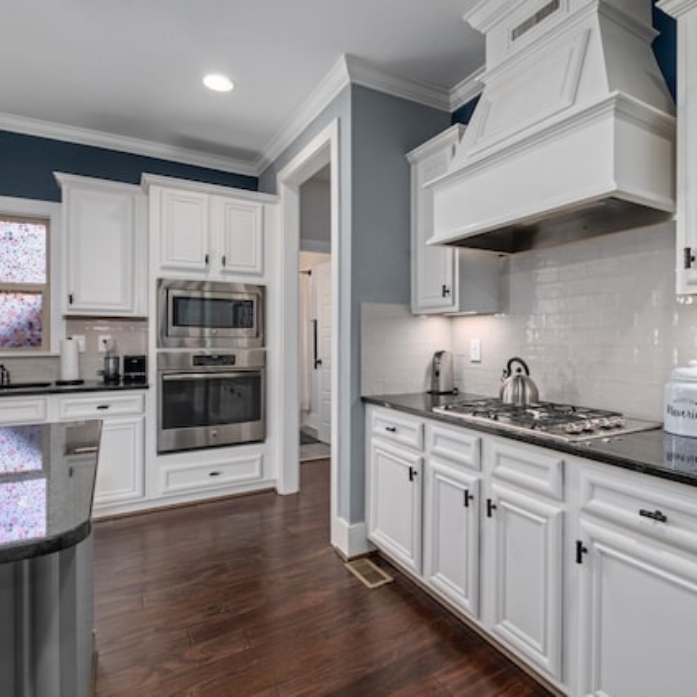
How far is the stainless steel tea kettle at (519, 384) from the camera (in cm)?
231.6
